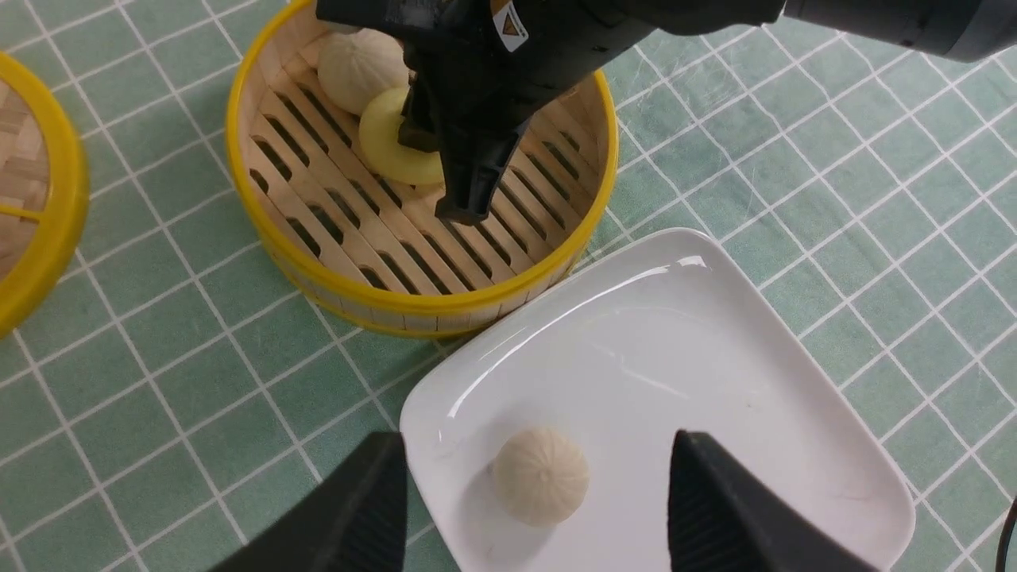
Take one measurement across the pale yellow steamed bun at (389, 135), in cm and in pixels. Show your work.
Actual span ≈ 5.6 cm
Edges: (373, 99), (413, 185)
Span in the image = √((413 - 373)² + (185 - 99)²) = 95 px
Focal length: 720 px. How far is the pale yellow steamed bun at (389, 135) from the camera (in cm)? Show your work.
Depth = focal length × actual span / span in the image = 720 × 5.6 / 95 = 42.4 cm
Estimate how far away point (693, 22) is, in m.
0.230
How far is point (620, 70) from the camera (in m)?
0.514
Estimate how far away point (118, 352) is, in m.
0.416
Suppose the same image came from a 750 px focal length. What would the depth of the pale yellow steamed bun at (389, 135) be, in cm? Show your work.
Depth = focal length × actual span / span in the image = 750 × 5.6 / 95 = 44.2 cm
